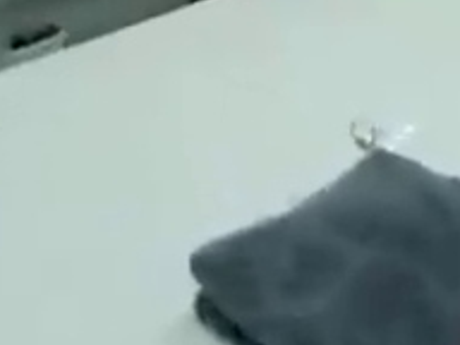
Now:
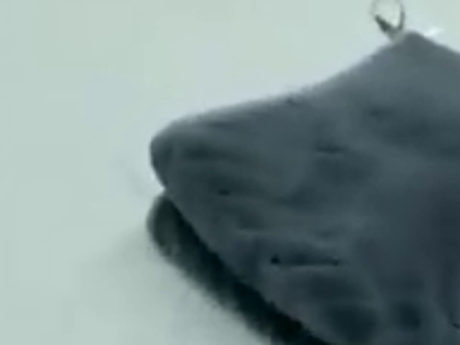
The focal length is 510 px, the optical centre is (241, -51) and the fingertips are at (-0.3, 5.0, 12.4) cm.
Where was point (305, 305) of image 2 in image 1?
out of view
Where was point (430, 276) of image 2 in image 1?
[371, 323]
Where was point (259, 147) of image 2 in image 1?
[262, 256]
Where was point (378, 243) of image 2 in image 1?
[340, 308]
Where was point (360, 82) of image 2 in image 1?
[336, 196]
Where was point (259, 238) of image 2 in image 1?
[264, 313]
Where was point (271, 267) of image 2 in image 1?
[273, 331]
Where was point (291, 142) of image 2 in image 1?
[283, 250]
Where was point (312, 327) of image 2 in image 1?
out of view
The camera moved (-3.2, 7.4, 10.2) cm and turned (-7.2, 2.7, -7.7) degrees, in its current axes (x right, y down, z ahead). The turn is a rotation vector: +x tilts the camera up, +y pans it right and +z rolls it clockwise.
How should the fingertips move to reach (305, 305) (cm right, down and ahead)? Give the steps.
Same point in image 1: out of view, so can't triangulate
Estimated depth ≈ 14.2 cm
Right of the camera ≈ 2.2 cm
Down from the camera ≈ 12.2 cm
From the fingertips = (right, down, depth) − fingertips = (2.2, 12.2, 14.2) − (-0.3, 5.0, 12.4) = (2.5, 7.2, 1.8) cm
Would the fingertips close on that exact spot? no
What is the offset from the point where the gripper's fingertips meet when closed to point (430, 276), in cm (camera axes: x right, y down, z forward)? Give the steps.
Same point in image 1: (371, 323)
Lens distortion: too large to triangulate
Estimated depth ≈ 14.7 cm
Right of the camera ≈ 6.8 cm
Down from the camera ≈ 11.8 cm
From the fingertips = (right, down, depth) − fingertips = (6.8, 11.8, 14.7) − (-0.3, 5.0, 12.4) = (7.1, 6.8, 2.3) cm
Would the fingertips close on that exact spot? no
